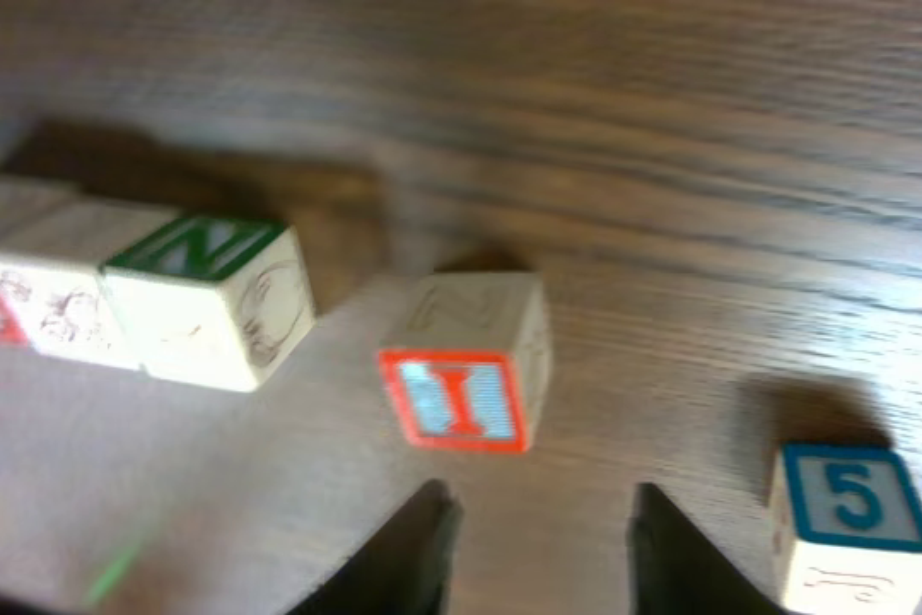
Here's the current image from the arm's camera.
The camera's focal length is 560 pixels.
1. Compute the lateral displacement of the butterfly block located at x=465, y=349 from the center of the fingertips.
1.5 cm left
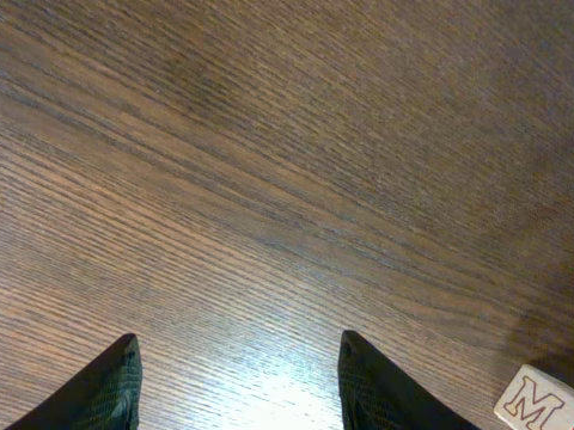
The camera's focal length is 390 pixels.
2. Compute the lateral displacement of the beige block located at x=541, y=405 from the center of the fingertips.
13.8 cm right
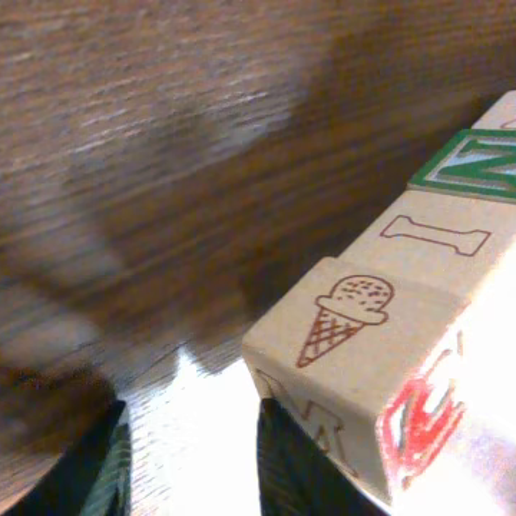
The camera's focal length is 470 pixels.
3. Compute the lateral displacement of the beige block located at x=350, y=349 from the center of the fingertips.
2.8 cm right
